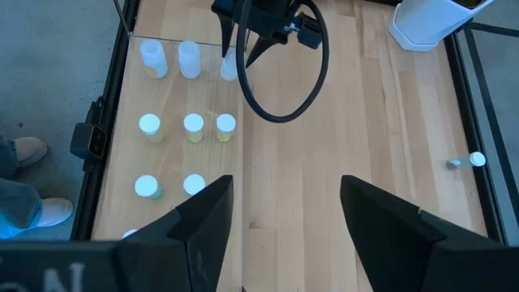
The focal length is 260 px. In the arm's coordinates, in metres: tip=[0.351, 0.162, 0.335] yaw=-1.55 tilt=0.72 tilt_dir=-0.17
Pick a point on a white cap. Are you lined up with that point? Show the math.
White cap: at (193, 182)
Spot straight below the gripper: (230, 226)
Gap right in the picture ≈ -0.056 m
Gap up in the picture ≈ 0.047 m
Picture right, in the arm's axes = (cos(yaw), sin(yaw)) = (cos(-1.55), sin(-1.55)) = (0.021, -1.000)
Picture up, in the arm's axes = (-sin(yaw), cos(yaw)) = (1.000, 0.021)
Move = gap right · picture right + gap up · picture up = -0.056 · (0.021, -1.000) + 0.047 · (1.000, 0.021) = (0.046, 0.057) m
Goal = tip + move = (0.351, 0.162) + (0.046, 0.057) = (0.397, 0.219) m
Length of the move = √(0.046² + 0.057²) = 0.073 m
Lined up (within 0.02 m)? 0.073 ≥ 0.02, so no
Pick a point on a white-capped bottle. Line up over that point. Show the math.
White-capped bottle: at (190, 56)
Spot straight below the gripper: (230, 226)
Gap right in the picture ≈ -0.078 m
Gap up in the picture ≈ 0.237 m
Picture right, in the arm's axes = (cos(yaw), sin(yaw)) = (cos(-1.55), sin(-1.55)) = (0.021, -1.000)
Picture up, in the arm's axes = (-sin(yaw), cos(yaw)) = (1.000, 0.021)
Move = gap right · picture right + gap up · picture up = -0.078 · (0.021, -1.000) + 0.237 · (1.000, 0.021) = (0.235, 0.083) m
Goal = tip + move = (0.351, 0.162) + (0.235, 0.083) = (0.586, 0.245) m
Length of the move = √(0.235² + 0.083²) = 0.249 m
Lined up to begin with (within 0.02 m)? 0.249 ≥ 0.02, so no
